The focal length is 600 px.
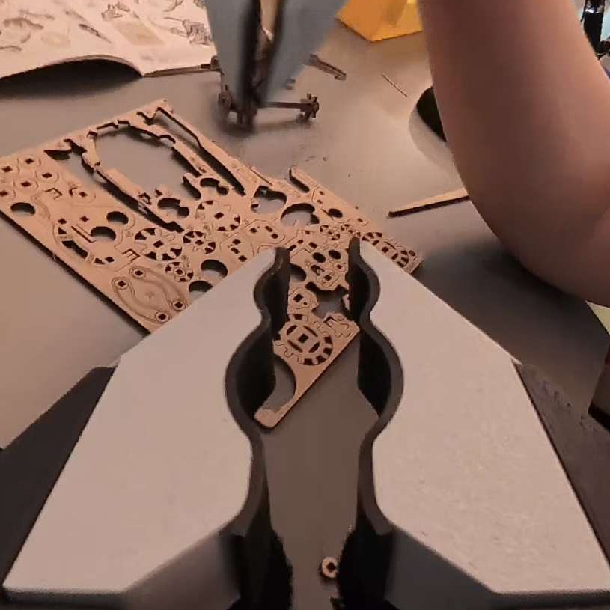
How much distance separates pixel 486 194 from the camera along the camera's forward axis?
36.0 centimetres

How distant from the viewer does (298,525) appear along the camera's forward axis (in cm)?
22.4

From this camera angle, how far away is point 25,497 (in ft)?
0.248

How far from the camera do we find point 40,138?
31.3 cm

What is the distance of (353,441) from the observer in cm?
25.9

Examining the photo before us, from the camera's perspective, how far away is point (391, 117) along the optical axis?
48.3 cm

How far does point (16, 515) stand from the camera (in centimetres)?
7.3

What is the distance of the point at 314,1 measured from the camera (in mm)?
163
